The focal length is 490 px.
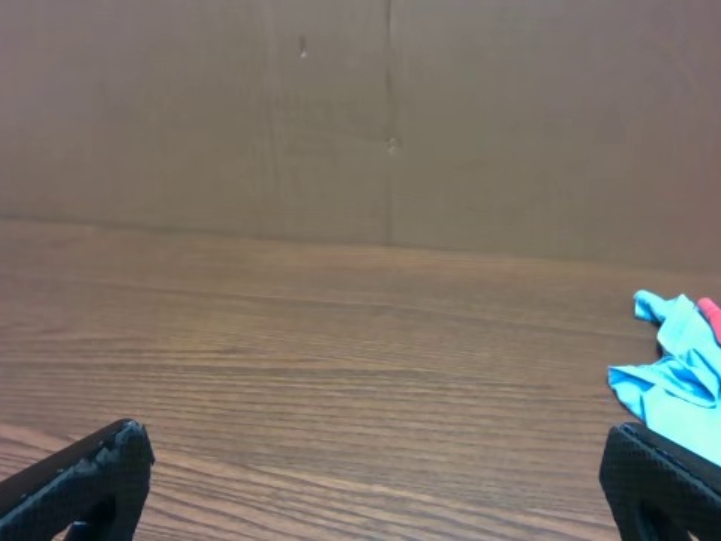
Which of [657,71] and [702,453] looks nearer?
[702,453]

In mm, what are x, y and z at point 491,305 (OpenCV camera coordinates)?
(136, 37, 500)

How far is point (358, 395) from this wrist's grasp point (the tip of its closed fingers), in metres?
0.296

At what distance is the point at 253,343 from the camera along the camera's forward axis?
45.2 centimetres

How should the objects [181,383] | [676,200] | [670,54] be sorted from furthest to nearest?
1. [676,200]
2. [670,54]
3. [181,383]

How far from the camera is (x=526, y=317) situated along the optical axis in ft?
1.566

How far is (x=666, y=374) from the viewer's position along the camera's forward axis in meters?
0.374

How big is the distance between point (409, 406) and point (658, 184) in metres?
0.390

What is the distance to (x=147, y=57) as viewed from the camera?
23.84 inches

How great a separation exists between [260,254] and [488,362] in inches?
13.09

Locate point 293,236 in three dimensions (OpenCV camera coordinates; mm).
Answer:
(-90, -46, 666)

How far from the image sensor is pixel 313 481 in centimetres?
31.1

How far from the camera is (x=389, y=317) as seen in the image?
48.4cm

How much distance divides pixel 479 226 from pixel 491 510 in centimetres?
37.4

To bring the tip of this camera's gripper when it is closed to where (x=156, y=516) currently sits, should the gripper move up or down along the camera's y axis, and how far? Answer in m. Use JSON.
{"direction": "down", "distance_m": 0.111}

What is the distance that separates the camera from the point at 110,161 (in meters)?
0.684

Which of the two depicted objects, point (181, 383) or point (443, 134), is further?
point (443, 134)

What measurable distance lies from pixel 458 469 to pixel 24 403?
1.090ft

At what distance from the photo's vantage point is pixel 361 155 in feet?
1.955

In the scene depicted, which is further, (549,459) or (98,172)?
(98,172)

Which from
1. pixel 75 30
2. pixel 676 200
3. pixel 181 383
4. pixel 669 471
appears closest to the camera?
pixel 669 471

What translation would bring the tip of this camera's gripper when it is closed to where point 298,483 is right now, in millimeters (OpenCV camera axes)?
(-42, 100, 215)

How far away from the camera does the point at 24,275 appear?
58.6cm

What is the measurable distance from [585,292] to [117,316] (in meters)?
0.490

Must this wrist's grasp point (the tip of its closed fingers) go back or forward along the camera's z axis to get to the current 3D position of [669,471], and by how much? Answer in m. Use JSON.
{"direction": "back", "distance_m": 0.022}

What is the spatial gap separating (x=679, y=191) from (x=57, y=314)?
0.678 m

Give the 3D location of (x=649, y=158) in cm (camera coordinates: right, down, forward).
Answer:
(31.7, -12.3, 52.0)
